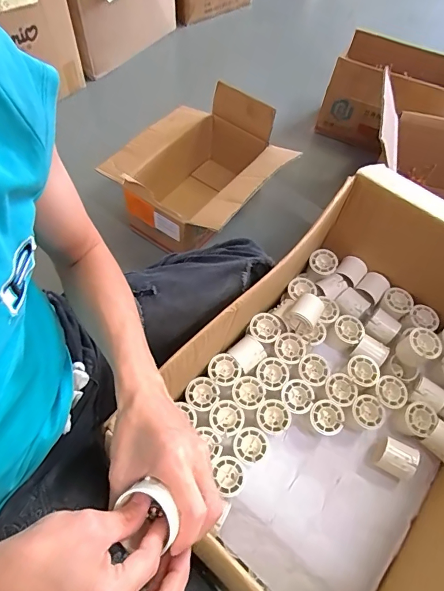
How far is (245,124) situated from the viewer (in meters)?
1.116

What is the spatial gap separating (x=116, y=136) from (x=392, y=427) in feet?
4.407

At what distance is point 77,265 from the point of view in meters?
0.454

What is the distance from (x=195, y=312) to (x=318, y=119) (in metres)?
1.050

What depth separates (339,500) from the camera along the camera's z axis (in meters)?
0.634

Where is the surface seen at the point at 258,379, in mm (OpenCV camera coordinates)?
(61, 141, 670)

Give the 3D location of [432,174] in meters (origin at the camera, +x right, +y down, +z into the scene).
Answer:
(0.672, -0.385, 1.276)

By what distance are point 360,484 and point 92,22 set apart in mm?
1561

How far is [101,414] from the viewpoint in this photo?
2.068 feet

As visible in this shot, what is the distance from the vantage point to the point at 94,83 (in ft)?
4.950

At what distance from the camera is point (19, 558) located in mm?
249

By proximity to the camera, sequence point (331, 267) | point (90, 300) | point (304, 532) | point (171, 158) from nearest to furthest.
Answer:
point (90, 300) < point (304, 532) < point (331, 267) < point (171, 158)

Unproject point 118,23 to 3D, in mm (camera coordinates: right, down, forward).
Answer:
(-362, -952, 1398)

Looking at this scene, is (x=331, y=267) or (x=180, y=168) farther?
(x=180, y=168)

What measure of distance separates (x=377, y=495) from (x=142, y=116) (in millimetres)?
1531

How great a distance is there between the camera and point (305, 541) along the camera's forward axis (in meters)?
0.601

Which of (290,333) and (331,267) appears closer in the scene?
(290,333)

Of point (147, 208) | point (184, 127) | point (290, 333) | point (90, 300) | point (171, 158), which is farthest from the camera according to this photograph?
point (171, 158)

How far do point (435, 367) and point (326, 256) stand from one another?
0.284 meters

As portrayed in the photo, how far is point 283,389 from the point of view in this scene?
2.195 ft

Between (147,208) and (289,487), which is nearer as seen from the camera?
(289,487)

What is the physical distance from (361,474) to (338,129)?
112.6cm

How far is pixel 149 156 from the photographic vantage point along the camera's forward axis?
109.9 centimetres
